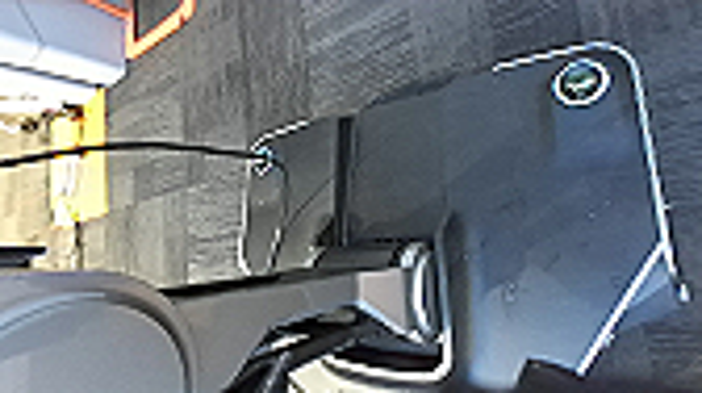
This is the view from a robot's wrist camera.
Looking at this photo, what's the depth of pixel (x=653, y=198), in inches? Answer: 15.2
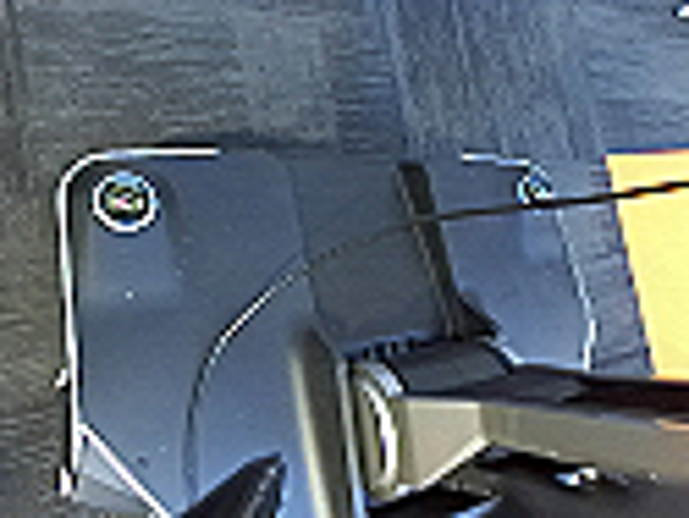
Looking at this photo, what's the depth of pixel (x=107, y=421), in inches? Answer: 16.1
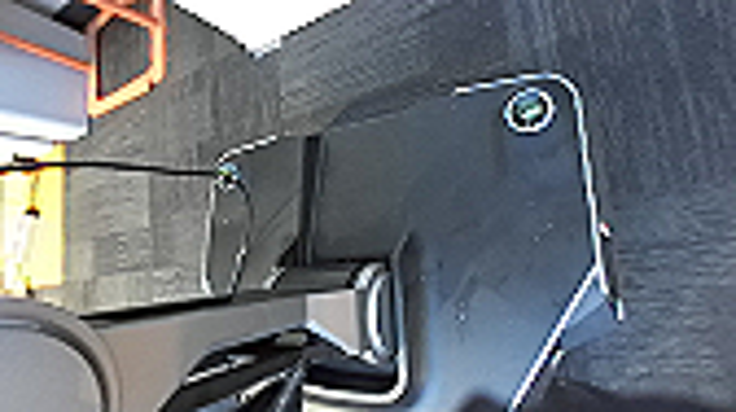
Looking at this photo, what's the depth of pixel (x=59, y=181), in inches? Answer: 65.2
